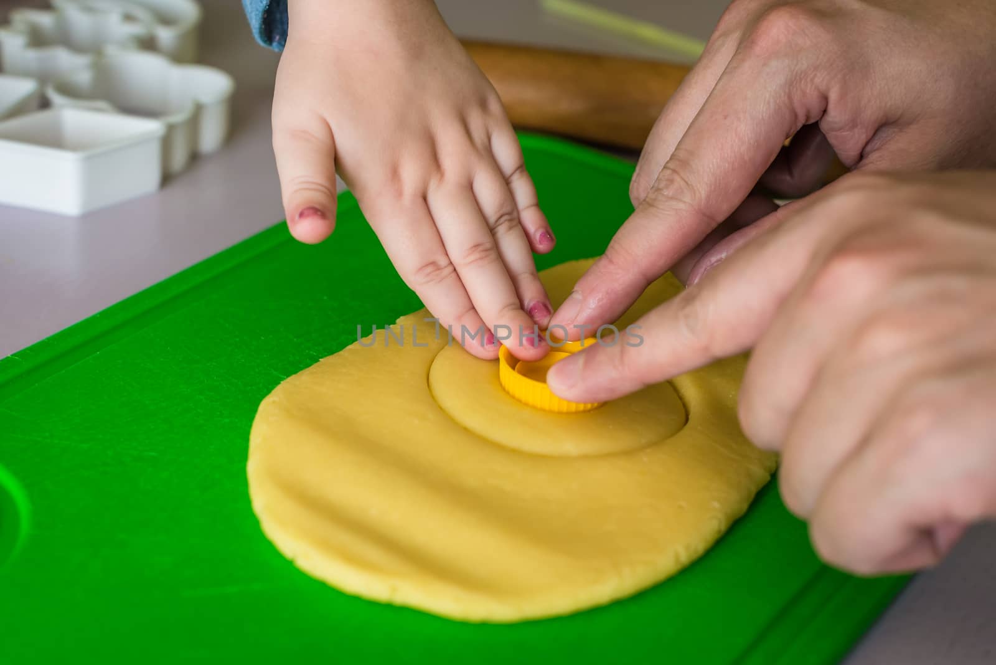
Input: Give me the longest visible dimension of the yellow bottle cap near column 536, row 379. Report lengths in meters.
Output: 0.029
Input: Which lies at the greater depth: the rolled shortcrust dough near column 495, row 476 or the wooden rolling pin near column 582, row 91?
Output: wooden rolling pin
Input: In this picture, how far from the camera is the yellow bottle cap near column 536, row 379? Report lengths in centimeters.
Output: 43.5
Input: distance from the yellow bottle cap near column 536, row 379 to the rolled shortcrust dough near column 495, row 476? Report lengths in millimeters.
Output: 46
